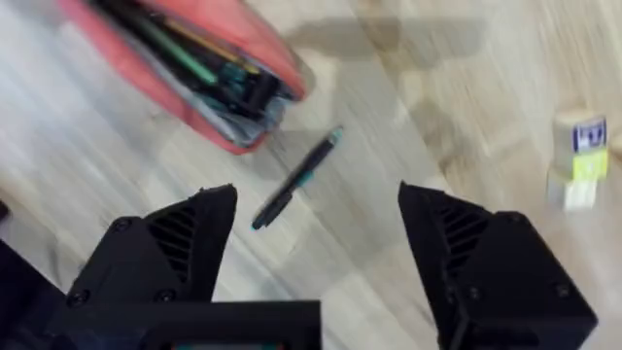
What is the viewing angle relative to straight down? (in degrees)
23 deg.
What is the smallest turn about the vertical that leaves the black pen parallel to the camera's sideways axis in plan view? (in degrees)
51 deg.
